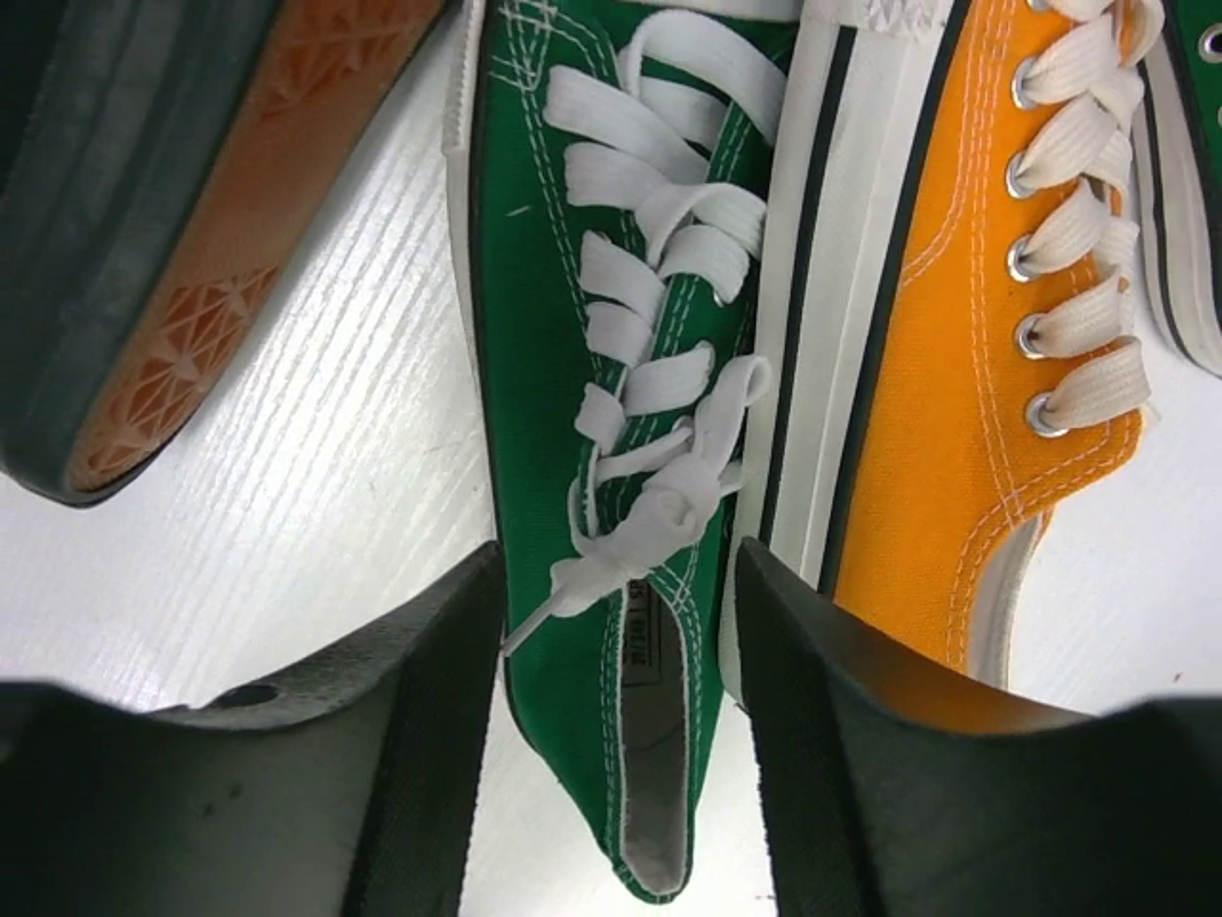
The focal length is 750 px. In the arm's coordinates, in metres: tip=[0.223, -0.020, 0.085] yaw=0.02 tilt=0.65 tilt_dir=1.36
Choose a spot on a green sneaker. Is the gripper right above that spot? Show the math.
Green sneaker: at (613, 125)
Where the gripper would land: (613, 555)
Gap right in the image ≈ 0.005 m
Gap up in the image ≈ 0.084 m
Image right, in the arm's axes = (cos(yaw), sin(yaw)) = (cos(0.02), sin(0.02)) = (1.000, 0.020)
Image up, in the arm's axes = (-sin(yaw), cos(yaw)) = (-0.020, 1.000)
Move = gap right × image right + gap up × image up = 0.005 × (1.000, 0.020) + 0.084 × (-0.020, 1.000) = (0.003, 0.084) m
Goal = tip + move = (0.223, -0.020) + (0.003, 0.084) = (0.226, 0.064) m
Distance to move = √(0.003² + 0.084²) = 0.084 m
Lined up (within 0.02 m)? 0.084 ≥ 0.02, so no
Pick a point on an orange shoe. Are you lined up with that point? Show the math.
Orange shoe: at (951, 237)
Where the gripper would land: (613, 555)
Gap right in the image ≈ 0.069 m
Gap up in the image ≈ 0.061 m
Image right, in the arm's axes = (cos(yaw), sin(yaw)) = (cos(0.02), sin(0.02)) = (1.000, 0.020)
Image up, in the arm's axes = (-sin(yaw), cos(yaw)) = (-0.020, 1.000)
Move = gap right × image right + gap up × image up = 0.069 × (1.000, 0.020) + 0.061 × (-0.020, 1.000) = (0.068, 0.062) m
Goal = tip + move = (0.223, -0.020) + (0.068, 0.062) = (0.291, 0.042) m
Distance to move = √(0.068² + 0.062²) = 0.092 m
Lined up (within 0.02 m)? 0.092 ≥ 0.02, so no
